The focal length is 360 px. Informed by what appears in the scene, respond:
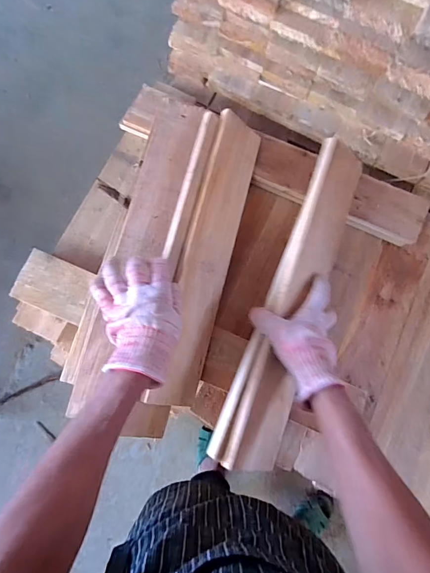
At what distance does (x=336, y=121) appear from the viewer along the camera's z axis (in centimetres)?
61.0

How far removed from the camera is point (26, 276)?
0.556m

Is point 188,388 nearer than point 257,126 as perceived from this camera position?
Yes

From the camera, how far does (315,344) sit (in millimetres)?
456

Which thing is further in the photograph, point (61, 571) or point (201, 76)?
point (201, 76)

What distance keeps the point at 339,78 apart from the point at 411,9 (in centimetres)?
11.6

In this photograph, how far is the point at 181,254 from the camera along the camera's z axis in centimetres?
51.9

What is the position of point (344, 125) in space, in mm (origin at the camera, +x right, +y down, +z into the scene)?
(220, -273, 610)

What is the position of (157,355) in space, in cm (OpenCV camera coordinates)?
(-6.6, 7.8, 41.5)

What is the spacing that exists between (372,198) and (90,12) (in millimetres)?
1662

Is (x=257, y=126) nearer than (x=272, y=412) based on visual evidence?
No

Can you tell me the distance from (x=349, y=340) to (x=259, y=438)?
8.69 inches

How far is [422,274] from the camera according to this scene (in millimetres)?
619

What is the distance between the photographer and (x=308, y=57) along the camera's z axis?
19.76 inches

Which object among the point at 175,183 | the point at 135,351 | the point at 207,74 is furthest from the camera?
the point at 207,74

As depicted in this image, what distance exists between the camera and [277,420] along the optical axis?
51.0cm

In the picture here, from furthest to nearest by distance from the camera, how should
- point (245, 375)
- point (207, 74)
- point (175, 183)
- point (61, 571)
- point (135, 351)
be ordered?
point (207, 74), point (175, 183), point (245, 375), point (135, 351), point (61, 571)

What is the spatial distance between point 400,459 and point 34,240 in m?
1.368

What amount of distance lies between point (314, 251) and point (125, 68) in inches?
56.29

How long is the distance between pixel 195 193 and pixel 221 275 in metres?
0.130

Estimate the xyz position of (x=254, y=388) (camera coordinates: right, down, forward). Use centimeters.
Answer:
(5.2, 13.2, 48.6)

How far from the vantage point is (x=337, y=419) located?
40.3cm

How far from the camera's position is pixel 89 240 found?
0.601 meters
